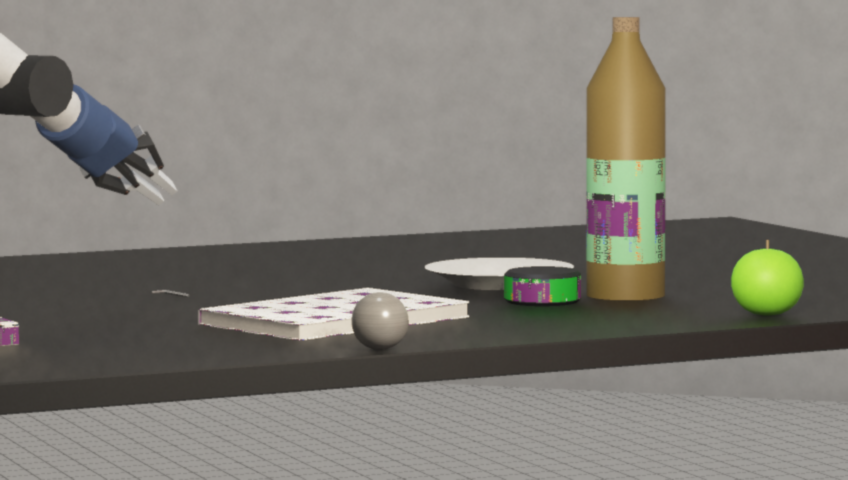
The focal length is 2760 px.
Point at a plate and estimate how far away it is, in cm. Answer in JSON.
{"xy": [484, 270], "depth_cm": 325.6}
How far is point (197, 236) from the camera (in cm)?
657.7
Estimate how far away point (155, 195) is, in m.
3.254
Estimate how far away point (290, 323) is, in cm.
278.0
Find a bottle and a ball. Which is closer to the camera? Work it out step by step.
Bottle: pixel (625, 171), depth ≈ 303.9 cm
Ball: pixel (379, 320), depth ≈ 267.5 cm
Compare the depths: 267.5 < 303.9
Closer to the camera: ball
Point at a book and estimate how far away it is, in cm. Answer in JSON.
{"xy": [321, 313], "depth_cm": 284.8}
